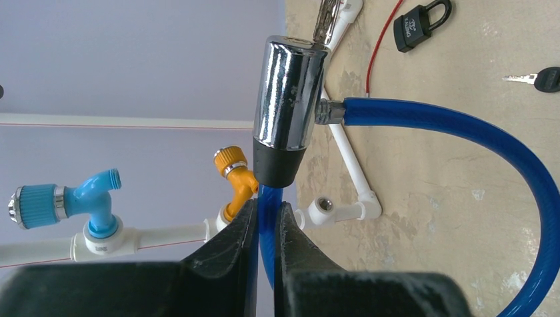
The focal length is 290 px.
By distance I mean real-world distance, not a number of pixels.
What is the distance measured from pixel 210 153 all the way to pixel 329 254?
0.404 m

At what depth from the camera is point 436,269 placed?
1.412ft

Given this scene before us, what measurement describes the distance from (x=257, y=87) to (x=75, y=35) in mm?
459

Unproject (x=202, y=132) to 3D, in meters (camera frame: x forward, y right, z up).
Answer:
(0.773, -0.208, 0.069)

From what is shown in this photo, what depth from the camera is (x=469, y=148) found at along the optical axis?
386mm

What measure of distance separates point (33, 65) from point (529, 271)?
3.105 ft

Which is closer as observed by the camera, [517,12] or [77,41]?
[517,12]

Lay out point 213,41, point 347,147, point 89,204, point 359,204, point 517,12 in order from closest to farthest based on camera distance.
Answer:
point 89,204, point 517,12, point 359,204, point 347,147, point 213,41

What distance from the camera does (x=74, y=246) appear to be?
32.0 cm

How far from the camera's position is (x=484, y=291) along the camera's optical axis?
1.202ft

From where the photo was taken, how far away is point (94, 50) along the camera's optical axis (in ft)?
2.254

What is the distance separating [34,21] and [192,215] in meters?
0.562

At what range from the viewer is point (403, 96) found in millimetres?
488

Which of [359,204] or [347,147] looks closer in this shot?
[359,204]

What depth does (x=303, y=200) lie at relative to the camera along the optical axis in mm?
807

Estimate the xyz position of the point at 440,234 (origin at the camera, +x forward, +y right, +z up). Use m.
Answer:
(0.424, 0.242, -0.115)

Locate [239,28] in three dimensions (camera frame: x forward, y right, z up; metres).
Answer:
(0.866, -0.123, 0.390)

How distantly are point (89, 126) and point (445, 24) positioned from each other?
719mm

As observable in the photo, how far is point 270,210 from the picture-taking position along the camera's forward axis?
13.1 centimetres

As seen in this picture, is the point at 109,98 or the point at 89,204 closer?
the point at 89,204

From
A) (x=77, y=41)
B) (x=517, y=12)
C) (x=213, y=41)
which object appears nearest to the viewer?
(x=517, y=12)

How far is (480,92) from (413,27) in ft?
0.483

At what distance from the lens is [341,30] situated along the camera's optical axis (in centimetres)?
61.7
